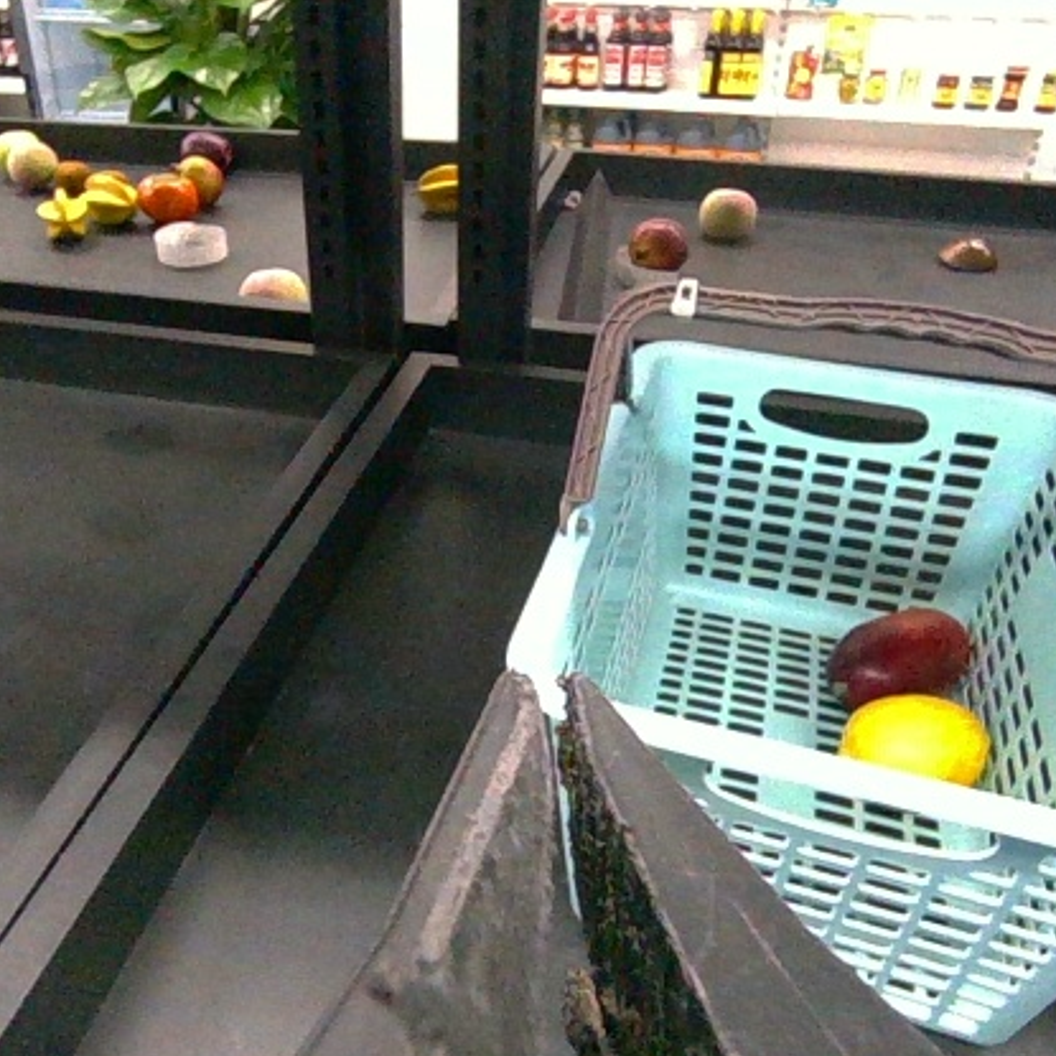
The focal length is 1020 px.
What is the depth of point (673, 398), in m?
0.696
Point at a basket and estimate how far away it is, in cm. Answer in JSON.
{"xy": [744, 528], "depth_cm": 72.7}
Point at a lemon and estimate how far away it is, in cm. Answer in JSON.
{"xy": [927, 736], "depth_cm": 56.6}
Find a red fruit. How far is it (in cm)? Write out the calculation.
Location: (909, 652)
Endpoints: (829, 668), (971, 642)
Size in pixels = sqrt((971 - 829)**2 + (668 - 642)**2) = 144 px
Physical size ~ 9.4 cm
Distance from the camera = focal length * physical size / size in pixels = 1020 * 9.4 / 144 = 66.6 cm
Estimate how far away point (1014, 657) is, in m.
0.594
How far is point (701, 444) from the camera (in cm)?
70.8
